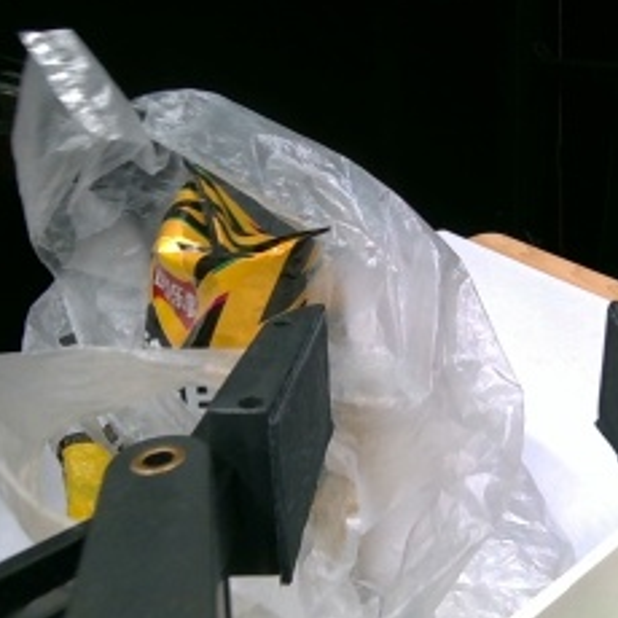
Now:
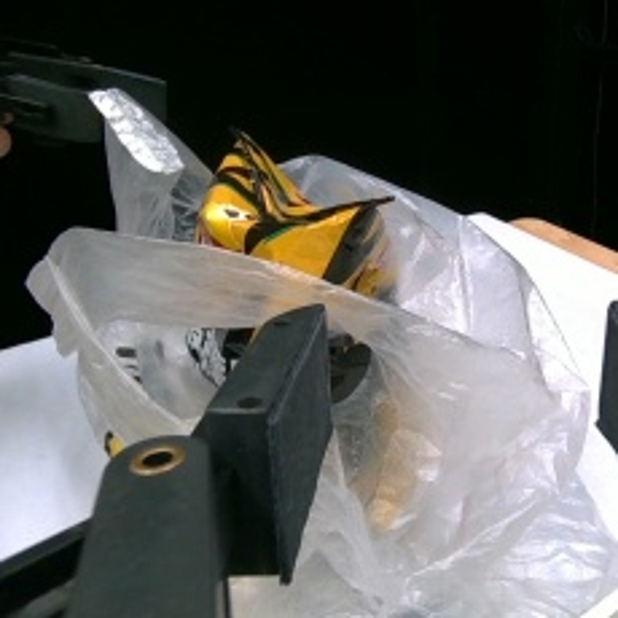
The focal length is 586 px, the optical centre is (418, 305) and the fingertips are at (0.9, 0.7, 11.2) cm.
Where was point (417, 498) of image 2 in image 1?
[363, 510]
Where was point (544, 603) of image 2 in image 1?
[496, 613]
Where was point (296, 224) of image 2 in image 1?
[245, 255]
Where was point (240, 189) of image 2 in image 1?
[192, 221]
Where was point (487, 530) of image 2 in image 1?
[442, 537]
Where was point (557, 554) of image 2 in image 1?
[509, 556]
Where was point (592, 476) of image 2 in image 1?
[542, 479]
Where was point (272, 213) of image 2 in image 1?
[224, 244]
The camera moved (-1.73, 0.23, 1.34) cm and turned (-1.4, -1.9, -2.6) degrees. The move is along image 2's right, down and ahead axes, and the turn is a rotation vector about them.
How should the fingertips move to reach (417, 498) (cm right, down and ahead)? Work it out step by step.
Match in image 1: (363, 510)
Lens distortion: small
With the camera's turn undone = (363, 510) rotated by (1.4, 1.9, 2.6) degrees = (374, 491)
Parallax in x = 374 - 417 = -43 px
Pixels from centre = 374 - 418 = -44 px
Depth = (focal length · move right - pixels from centre · move ahead) / parallax = (586 · (-1.73) - (-44) · 1.34) / (-43) = (-1013.78 - (-58.96)) / (-43) = -954.82 / (-43) = 22.2 cm
Right of the camera = (x - centre x) · depth / focal length = (417 - 418) · 22.2 / 586 = 0.0 cm
Down from the camera = (y - centre y) · depth / focal length = (498 - 305) · 22.2 / 586 = 7.3 cm
Offset = (right, down, depth) - fingertips = (0.0, 7.3, 22.2) - (0.9, 0.7, 11.2) = (-0.9, 6.6, 11.0) cm
Between the fingers? no
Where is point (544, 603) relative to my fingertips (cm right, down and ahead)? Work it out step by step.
Match in image 1: (496, 613)
Lens distortion: small
With the camera's turn undone = (496, 613) rotated by (1.4, 1.9, 2.6) degrees = (501, 600)
Parallax in x = 501 - 544 = -43 px
Pixels from centre = 501 - 418 = 83 px
Depth = (focal length · move right - pixels from centre · move ahead) / parallax = (586 · (-1.73) - 83 · 1.34) / (-43) = (-1013.78 - 111.22) / (-43) = -1125 / (-43) = 26.2 cm
Right of the camera = (x - centre x) · depth / focal length = (544 - 418) · 26.2 / 586 = 5.6 cm
Down from the camera = (y - centre y) · depth / focal length = (603 - 305) · 26.2 / 586 = 13.3 cm
Offset = (right, down, depth) - fingertips = (5.6, 13.3, 26.2) - (0.9, 0.7, 11.2) = (4.7, 12.6, 15.0) cm
Between the fingers? no
